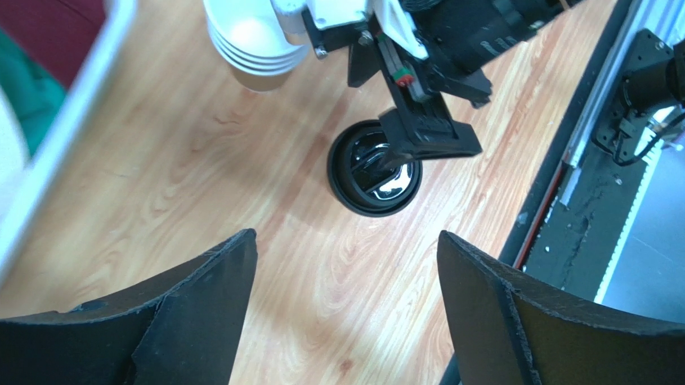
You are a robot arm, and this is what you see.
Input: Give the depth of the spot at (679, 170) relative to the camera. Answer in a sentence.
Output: It's 0.533 metres away.
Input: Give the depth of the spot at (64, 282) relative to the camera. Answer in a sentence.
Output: It's 0.348 metres away.
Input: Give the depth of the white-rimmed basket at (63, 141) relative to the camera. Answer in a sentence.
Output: It's 0.264 metres away.
